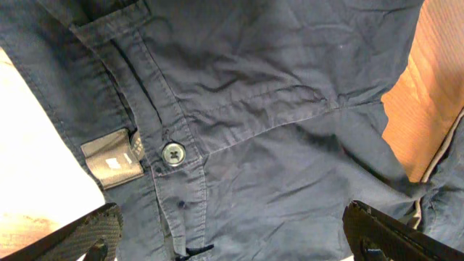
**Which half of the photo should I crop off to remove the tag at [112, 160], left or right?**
left

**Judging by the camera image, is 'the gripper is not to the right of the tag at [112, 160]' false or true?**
false

